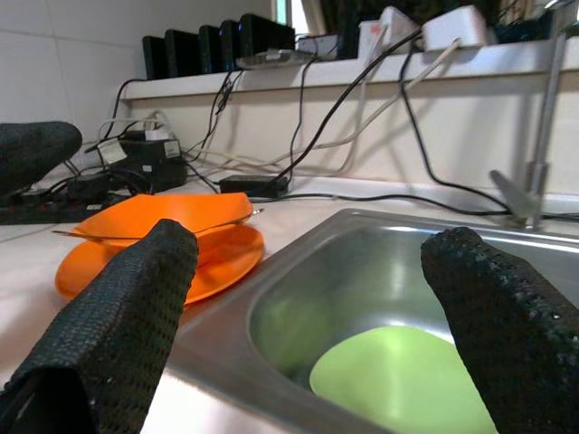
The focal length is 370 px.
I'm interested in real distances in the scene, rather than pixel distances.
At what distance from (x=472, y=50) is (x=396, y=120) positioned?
147 mm

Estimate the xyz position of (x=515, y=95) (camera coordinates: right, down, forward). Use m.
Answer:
(0.319, -0.163, 0.505)

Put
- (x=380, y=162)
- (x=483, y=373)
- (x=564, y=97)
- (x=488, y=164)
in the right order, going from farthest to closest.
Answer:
(x=380, y=162) → (x=488, y=164) → (x=564, y=97) → (x=483, y=373)

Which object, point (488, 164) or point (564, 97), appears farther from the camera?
point (488, 164)

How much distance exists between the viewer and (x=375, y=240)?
1.735ft

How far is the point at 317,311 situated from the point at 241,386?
249 mm

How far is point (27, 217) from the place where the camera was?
61.0 cm

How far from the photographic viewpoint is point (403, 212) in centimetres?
57.9

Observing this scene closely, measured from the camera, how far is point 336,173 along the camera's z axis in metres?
0.685

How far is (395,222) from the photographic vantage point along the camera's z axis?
0.536 meters

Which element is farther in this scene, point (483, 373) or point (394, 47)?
point (394, 47)

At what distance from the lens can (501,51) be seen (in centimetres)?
47.7

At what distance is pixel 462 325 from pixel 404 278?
47.4 cm

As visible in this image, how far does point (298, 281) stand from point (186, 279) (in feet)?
1.150

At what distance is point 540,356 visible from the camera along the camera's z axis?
60 millimetres

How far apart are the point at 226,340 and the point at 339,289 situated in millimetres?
256

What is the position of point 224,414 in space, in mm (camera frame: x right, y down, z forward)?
(-39, 124, 220)

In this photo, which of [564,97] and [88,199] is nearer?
[564,97]

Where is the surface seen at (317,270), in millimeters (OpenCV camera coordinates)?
(38, 77, 472)

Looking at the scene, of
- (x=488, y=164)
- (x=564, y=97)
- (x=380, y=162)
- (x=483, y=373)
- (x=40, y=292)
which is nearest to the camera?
(x=483, y=373)

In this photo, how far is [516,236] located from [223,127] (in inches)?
23.66

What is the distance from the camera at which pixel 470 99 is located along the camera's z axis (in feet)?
1.753

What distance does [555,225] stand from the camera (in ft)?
1.604
